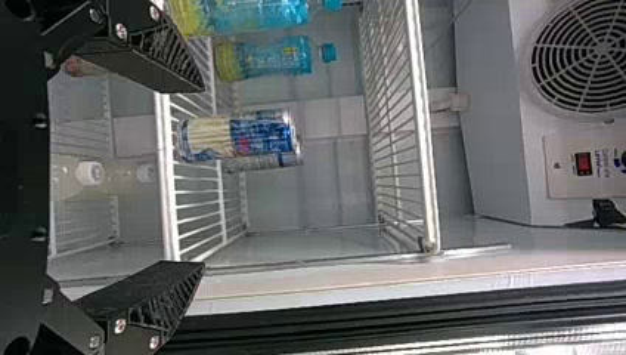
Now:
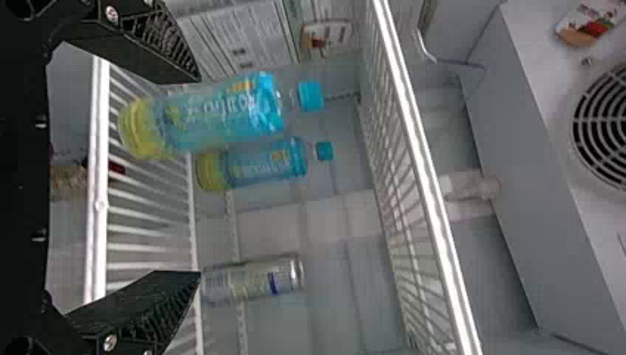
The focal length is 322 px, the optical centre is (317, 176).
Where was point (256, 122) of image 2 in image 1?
[287, 11]
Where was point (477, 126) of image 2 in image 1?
[460, 47]
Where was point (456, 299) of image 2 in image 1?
[424, 154]
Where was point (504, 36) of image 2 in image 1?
out of view
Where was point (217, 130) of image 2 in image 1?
[252, 15]
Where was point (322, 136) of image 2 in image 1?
[325, 40]
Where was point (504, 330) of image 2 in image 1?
[450, 214]
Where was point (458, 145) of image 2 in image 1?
[441, 64]
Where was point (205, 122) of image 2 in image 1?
[244, 5]
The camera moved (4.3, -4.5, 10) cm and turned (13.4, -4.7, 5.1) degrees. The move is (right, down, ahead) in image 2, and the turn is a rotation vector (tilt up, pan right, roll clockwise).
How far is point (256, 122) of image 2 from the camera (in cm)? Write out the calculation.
In image 1: (287, 11)
Lens distortion: small
Without the rotation = (287, 11) rotated by (-13.4, 4.7, -5.1) degrees = (305, 100)
Disparity in x = 305 - 256 = 49 px
Pixels from centre = 305 - 317 = -12 px
Depth = (focal length × move right - pixels from centre × move ahead) / disparity = (322 × 4.3 - (-12) × 10) / 49 = (1384.6 - (-120)) / 49 = 1504.6 / 49 = 30.7 cm
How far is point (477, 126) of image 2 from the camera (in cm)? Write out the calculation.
In image 1: (460, 47)
Lens distortion: small
Without the rotation = (460, 47) rotated by (-13.4, 4.7, -5.1) degrees = (473, 112)
Disparity in y = 112 - 126 = -14 px
Pixels from centre = 112 - 176 = -64 px
Depth = (focal length × move down - pixels from centre × move ahead) / disparity = (322 × (-4.5) - (-64) × 10) / (-14) = (-1449 - (-640)) / (-14) = -809 / (-14) = 57.8 cm
